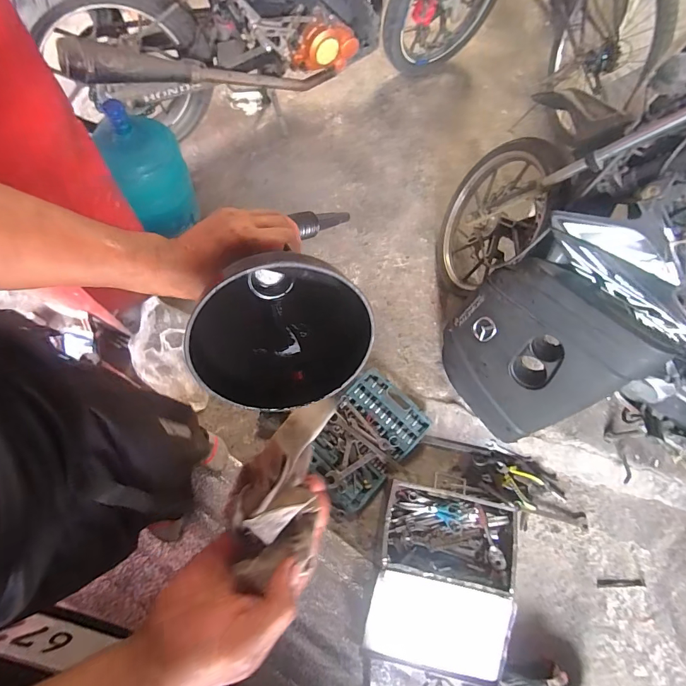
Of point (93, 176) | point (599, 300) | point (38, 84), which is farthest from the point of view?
point (599, 300)

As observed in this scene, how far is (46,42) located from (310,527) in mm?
1420

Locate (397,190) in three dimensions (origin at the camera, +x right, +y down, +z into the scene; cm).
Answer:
(22.6, -63.8, 159.2)

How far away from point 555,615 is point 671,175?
4.013 feet

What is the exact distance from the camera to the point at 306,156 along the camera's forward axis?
1.55 metres

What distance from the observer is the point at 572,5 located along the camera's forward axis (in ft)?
5.52

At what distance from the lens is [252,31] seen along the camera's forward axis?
113.6cm

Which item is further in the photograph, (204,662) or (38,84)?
(38,84)

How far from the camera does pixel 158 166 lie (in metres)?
1.07

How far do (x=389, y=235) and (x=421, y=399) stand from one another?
656 millimetres

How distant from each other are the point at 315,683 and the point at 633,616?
0.97 m

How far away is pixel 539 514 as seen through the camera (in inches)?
50.59

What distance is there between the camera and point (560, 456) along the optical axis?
4.416 ft

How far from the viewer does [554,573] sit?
1.25m

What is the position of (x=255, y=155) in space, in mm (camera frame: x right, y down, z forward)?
(-357, -761, 1519)

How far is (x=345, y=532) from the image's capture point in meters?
1.21

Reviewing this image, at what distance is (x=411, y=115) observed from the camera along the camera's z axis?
1.76 metres

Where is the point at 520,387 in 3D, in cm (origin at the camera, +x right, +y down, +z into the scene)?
(51.7, 12.8, 115.1)

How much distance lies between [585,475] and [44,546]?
1.49m

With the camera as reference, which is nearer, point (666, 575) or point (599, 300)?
point (599, 300)

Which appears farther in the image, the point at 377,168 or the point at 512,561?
the point at 377,168

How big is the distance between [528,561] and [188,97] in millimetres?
1878

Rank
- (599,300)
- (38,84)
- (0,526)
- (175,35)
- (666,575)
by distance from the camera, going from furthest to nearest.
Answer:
(666,575), (175,35), (599,300), (38,84), (0,526)
